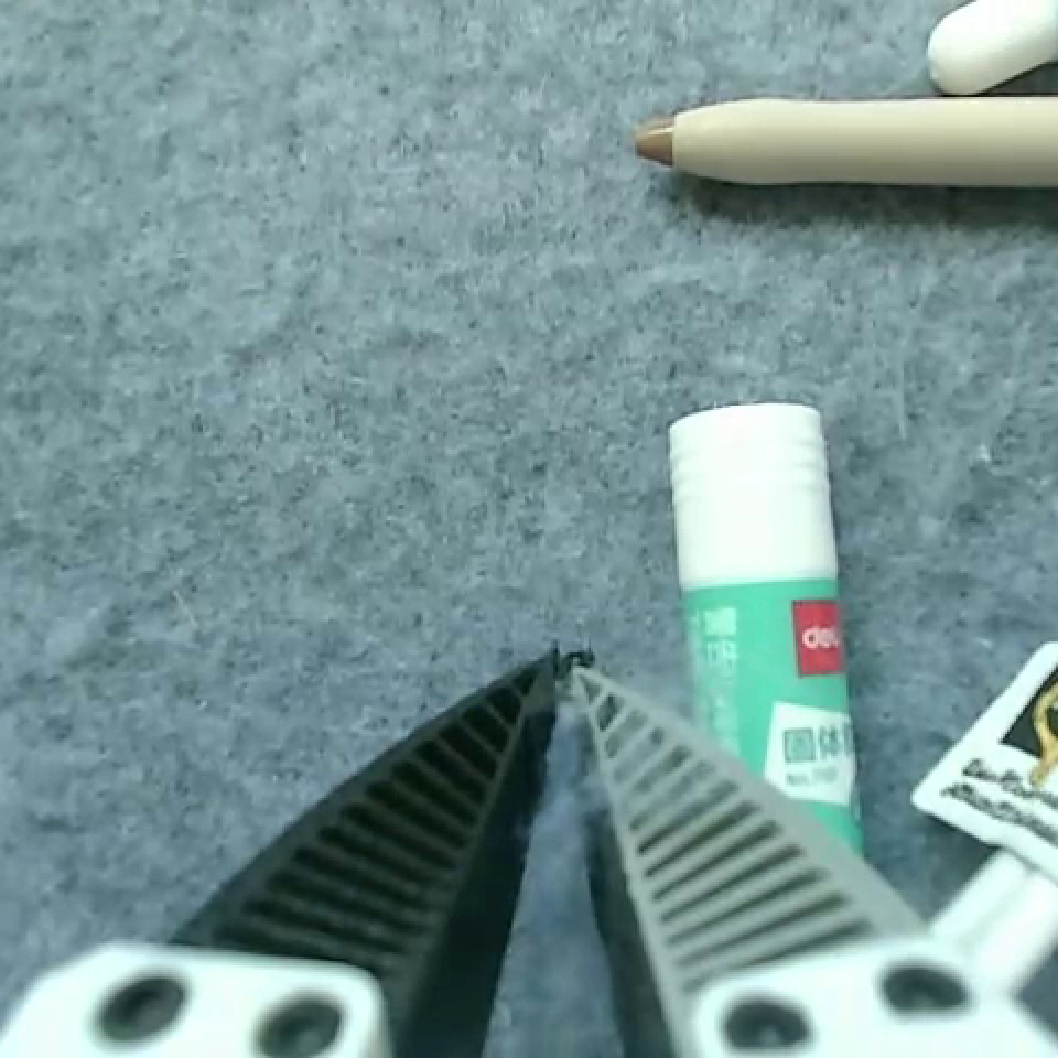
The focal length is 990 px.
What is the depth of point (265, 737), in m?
0.144
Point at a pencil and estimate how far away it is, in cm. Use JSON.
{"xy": [922, 144], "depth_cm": 13.0}
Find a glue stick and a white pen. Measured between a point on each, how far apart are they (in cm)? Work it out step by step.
Glue stick: at (757, 598), depth ≈ 11.7 cm
White pen: at (1010, 40), depth ≈ 13.0 cm
Offset across the image ≈ 8.0 cm
Depth offset = 13.0 − 11.7 = 1.3 cm
Distance = √(offset across the image² + depth offset²) = √(8.0² + 1.3²) = 8.1 cm
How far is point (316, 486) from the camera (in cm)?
14.7
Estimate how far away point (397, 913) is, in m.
0.081
